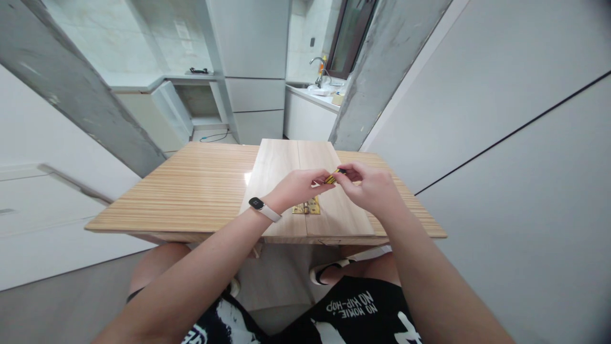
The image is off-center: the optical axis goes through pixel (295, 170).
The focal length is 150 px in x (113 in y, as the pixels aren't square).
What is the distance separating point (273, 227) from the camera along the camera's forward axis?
359 millimetres

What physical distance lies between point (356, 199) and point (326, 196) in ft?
0.65

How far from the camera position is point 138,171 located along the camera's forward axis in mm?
467

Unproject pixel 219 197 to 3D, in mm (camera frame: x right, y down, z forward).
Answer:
(-212, 100, 414)

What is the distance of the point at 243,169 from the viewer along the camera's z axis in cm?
51.8

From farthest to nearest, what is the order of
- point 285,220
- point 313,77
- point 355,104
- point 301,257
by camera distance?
1. point 313,77
2. point 301,257
3. point 355,104
4. point 285,220

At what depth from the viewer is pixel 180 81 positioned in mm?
1604

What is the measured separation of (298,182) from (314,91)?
1252 millimetres

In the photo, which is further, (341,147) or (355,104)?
(341,147)

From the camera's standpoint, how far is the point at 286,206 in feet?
0.93

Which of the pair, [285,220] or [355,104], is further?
[355,104]

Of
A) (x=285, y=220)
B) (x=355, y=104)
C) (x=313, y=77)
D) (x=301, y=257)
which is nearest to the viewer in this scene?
(x=285, y=220)

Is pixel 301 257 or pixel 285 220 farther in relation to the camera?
pixel 301 257

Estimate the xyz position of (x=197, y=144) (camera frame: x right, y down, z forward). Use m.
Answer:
(-0.416, -0.142, 0.635)

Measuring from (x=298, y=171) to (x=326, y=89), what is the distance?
1288 millimetres

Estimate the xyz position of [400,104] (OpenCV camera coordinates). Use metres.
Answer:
(0.430, -0.357, 0.610)

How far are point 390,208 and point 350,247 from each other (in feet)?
3.28

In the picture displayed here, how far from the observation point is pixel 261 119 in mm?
1547

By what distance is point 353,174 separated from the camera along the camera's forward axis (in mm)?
302

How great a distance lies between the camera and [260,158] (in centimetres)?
57.3

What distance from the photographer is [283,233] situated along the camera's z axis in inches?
13.63

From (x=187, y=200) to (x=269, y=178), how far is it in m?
0.23

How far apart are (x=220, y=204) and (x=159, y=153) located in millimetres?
512
